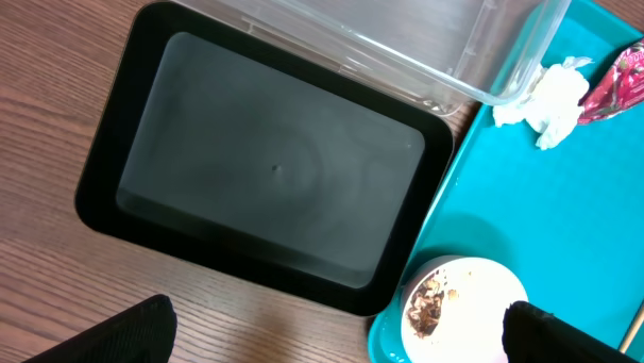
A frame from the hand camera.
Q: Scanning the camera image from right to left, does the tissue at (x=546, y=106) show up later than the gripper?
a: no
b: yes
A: a: no
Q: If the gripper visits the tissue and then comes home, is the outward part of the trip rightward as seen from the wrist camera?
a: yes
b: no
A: a: yes
